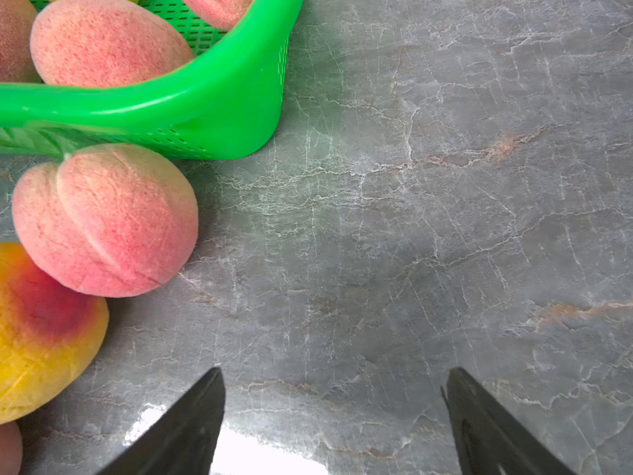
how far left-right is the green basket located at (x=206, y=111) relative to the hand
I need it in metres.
The left-right offset of the green basket located at (x=206, y=111) with respect to the end effector is 0.047 meters left.
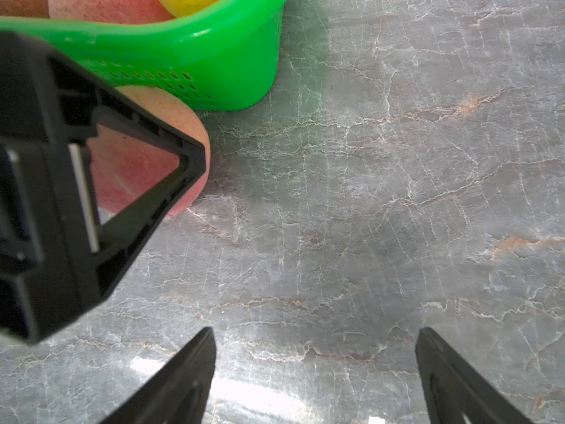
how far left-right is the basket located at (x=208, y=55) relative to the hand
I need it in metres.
The left-right offset of the basket located at (x=208, y=55) with respect to the end effector is 0.044 meters left.
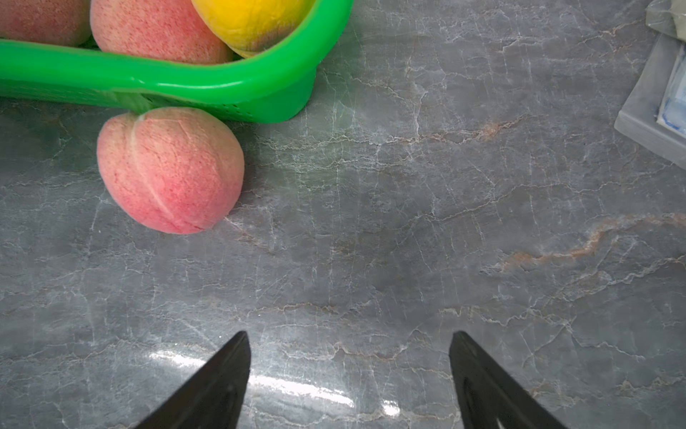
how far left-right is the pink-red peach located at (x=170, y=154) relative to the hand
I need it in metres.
The left-right offset of the pink-red peach located at (x=170, y=154) with respect to the end effector is 0.094 meters left.
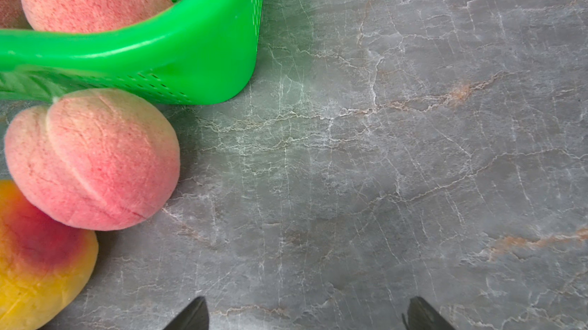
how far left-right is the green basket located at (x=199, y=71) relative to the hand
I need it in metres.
The left-right offset of the green basket located at (x=199, y=71) with respect to the end effector is 0.058 meters left.
